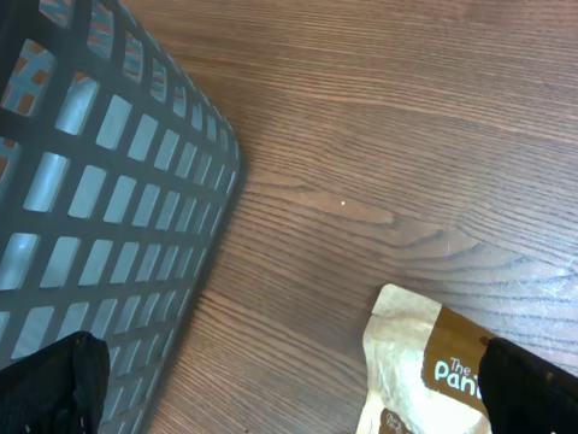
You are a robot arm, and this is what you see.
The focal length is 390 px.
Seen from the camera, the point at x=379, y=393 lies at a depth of 28.9 centimeters.
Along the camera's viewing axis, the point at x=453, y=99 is 32.0 centimeters out.
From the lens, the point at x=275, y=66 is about 38.3 centimeters away.
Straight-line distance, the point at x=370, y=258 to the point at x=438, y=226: 6.0 centimeters.
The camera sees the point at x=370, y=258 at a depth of 32.4 centimeters.
